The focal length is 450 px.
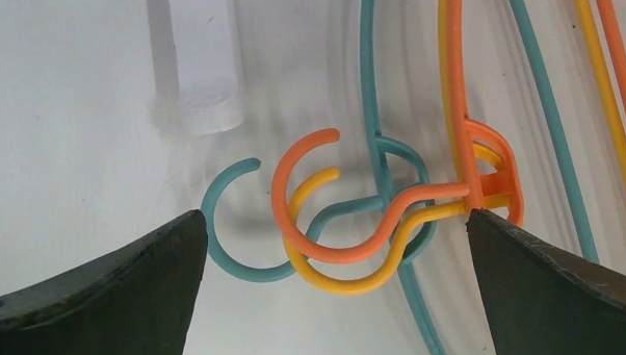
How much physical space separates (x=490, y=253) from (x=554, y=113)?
14.1 centimetres

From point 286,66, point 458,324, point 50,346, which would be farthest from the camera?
point 286,66

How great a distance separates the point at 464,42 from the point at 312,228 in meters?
0.131

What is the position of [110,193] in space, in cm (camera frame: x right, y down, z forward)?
(-10.9, 0.8, 24.9)

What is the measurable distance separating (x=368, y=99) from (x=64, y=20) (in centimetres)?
18.0

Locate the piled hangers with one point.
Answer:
[475, 191]

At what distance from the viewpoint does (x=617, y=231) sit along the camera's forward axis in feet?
0.734

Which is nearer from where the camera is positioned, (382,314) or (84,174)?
(382,314)

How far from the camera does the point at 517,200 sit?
0.207 m

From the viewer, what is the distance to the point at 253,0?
9.97 inches

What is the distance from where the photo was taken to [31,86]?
258 mm

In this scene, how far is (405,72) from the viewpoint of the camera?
0.242 metres

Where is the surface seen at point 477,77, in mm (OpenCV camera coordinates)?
(90, -55, 238)

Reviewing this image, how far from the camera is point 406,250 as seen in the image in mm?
223

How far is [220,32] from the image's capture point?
23.3 cm

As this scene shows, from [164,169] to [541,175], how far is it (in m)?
0.202

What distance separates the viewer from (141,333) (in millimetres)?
104
